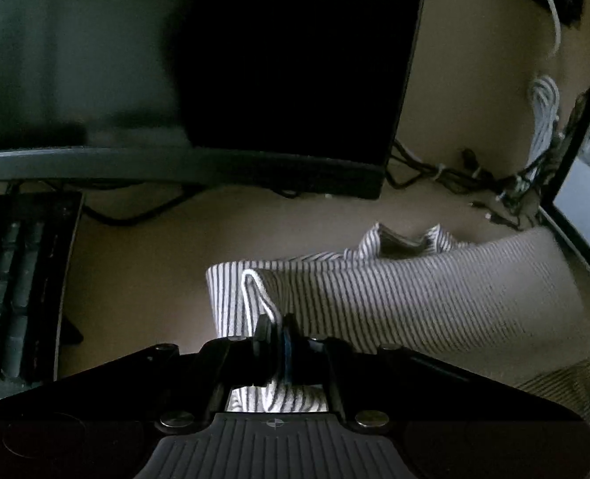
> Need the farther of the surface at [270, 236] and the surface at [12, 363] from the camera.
That's the surface at [270, 236].
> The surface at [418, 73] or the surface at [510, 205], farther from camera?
The surface at [510, 205], it's more distant.
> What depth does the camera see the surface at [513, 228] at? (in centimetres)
About 36.0 cm.
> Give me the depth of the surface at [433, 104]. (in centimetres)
36.1 cm.
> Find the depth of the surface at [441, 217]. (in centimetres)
It's 33.4 cm away.
